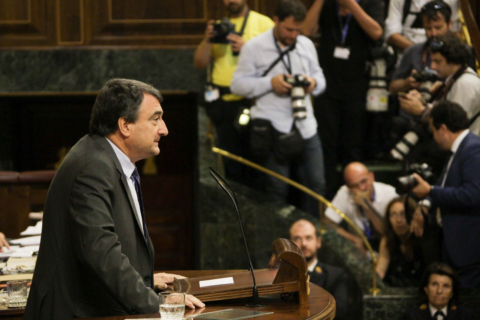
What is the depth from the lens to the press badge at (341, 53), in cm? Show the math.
Opposite edges: (333, 51), (349, 54)
True size parallel to the image plane ~ 12.2 cm
Size in the image = sqrt((349 - 333)**2 + (54 - 51)**2) = 16 px
Focal length ~ 1420 px
Depth = focal length * true size / size in the image = 1420 * 12.2 / 16 = 1082.8 cm
